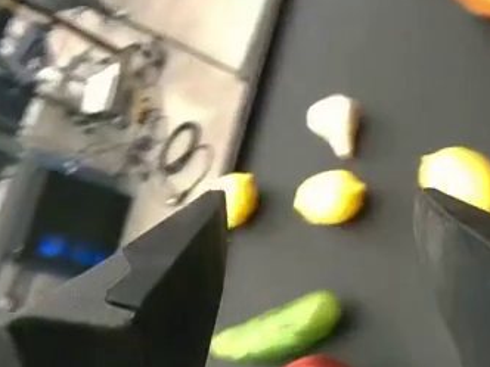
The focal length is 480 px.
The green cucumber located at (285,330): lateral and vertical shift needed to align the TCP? Left by 0.1 centimetres; down by 26.0 centimetres
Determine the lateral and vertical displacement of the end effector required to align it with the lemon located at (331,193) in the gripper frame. Right by 4.3 centimetres; down by 15.5 centimetres
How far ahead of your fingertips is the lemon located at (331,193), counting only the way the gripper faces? 31.6 centimetres
